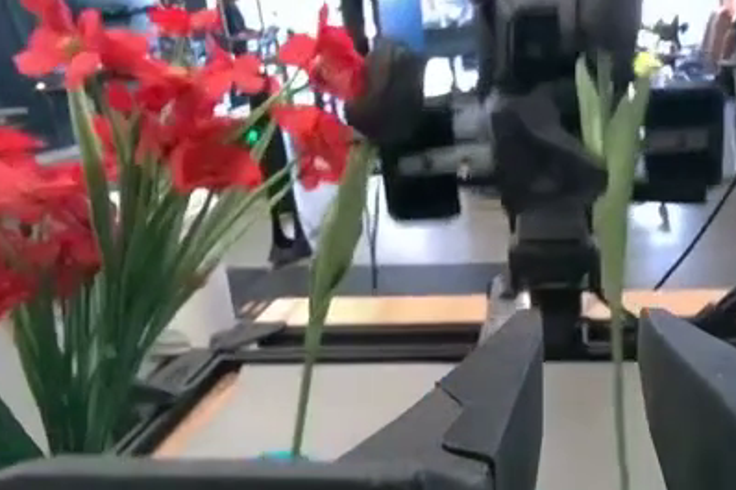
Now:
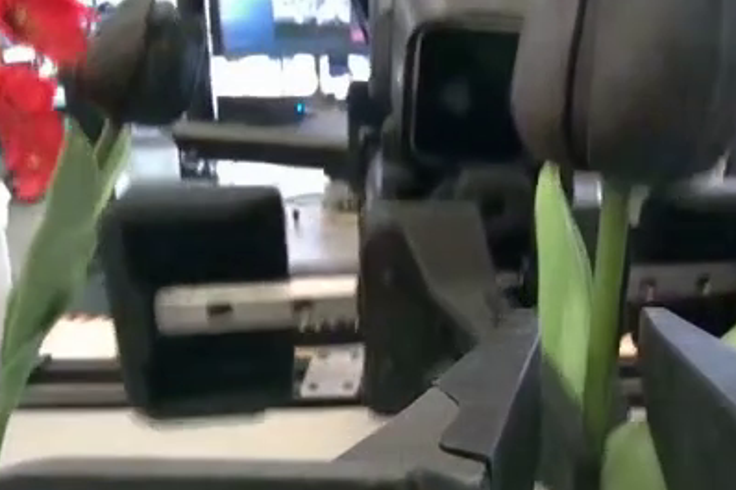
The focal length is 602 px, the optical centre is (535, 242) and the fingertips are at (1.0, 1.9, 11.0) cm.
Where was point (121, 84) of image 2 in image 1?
[377, 111]
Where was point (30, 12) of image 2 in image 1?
[330, 68]
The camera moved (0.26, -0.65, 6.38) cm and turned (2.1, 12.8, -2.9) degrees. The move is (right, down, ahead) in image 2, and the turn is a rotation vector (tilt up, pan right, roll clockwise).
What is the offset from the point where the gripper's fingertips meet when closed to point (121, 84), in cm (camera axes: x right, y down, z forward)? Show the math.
In image 1: (377, 111)
Lens distortion: small
Without the rotation = (377, 111) rotated by (-2.1, -12.8, 2.9) degrees = (231, 111)
Shift in x = 231 - 121 = 110 px
Pixels from centre = 231 - 535 = -304 px
Depth = (focal length · move right - pixels from centre · move ahead) / shift = (602 · 0.26 - (-304) · 6.38) / 110 = (156.52 - (-1939.52)) / 110 = 2096.04 / 110 = 19.1 cm
Right of the camera ≈ -13.3 cm
Down from the camera ≈ -5.1 cm
Offset = (right, down, depth) - fingertips = (-13.3, -5.1, 19.1) - (1.0, 1.9, 11.0) = (-14.3, -7.0, 8.1) cm
Between the fingers? no
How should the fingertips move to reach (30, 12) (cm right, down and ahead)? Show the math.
In image 1: (330, 68)
Lens distortion: small
Without the rotation = (330, 68) rotated by (-2.1, -12.8, 2.9) degrees = (178, 60)
Shift in x = 178 - 30 = 148 px
Pixels from centre = 178 - 535 = -357 px
Depth = (focal length · move right - pixels from centre · move ahead) / shift = (602 · 0.26 - (-357) · 6.38) / 148 = (156.52 - (-2277.66)) / 148 = 2434.18 / 148 = 16.4 cm
Right of the camera ≈ -14.0 cm
Down from the camera ≈ -6.4 cm
Offset = (right, down, depth) - fingertips = (-14.0, -6.4, 16.4) - (1.0, 1.9, 11.0) = (-15.0, -8.3, 5.4) cm
Between the fingers? no
